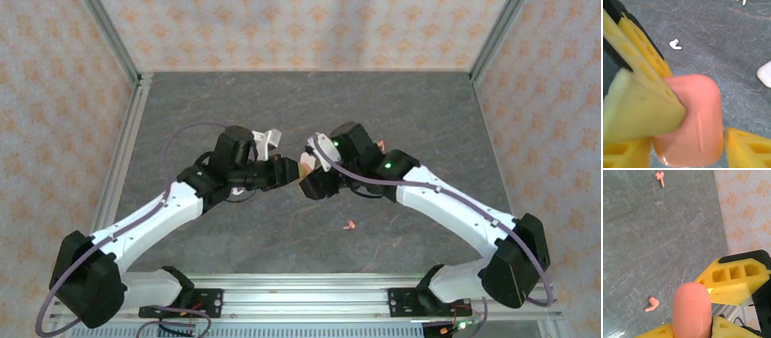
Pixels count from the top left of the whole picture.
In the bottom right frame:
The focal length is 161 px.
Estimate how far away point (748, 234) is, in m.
0.661
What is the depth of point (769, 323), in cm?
14.4
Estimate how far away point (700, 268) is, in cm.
48.4
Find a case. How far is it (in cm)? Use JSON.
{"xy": [691, 317], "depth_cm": 7.6}
